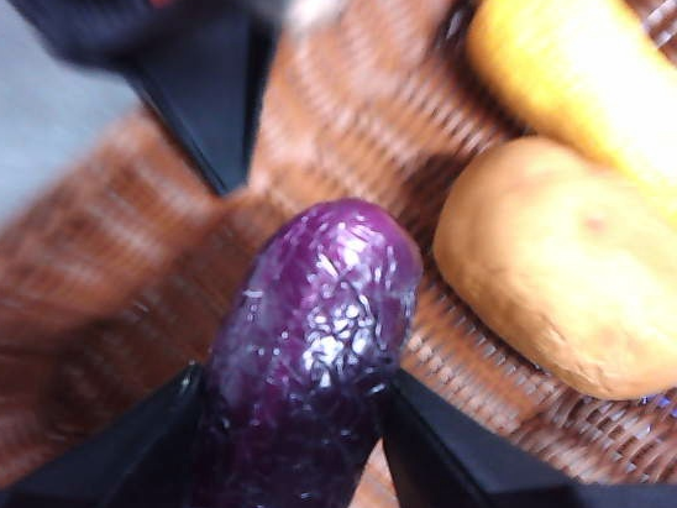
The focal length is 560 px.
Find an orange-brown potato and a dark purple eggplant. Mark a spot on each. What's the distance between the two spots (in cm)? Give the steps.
Orange-brown potato: at (560, 273), depth: about 15.7 cm
Dark purple eggplant: at (311, 366), depth: about 10.2 cm
Difference in the image plane: about 7.3 cm
Depth difference = 15.7 - 10.2 = 5.5 cm
Total distance = sqrt(difference in the image plane^2 + depth difference^2) = sqrt(7.3^2 + 5.5^2) = 9.1 cm
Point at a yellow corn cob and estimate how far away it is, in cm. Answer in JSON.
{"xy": [560, 57], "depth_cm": 18.5}
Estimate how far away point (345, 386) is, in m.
0.104
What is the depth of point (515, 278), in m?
0.163
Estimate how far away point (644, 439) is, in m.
0.192
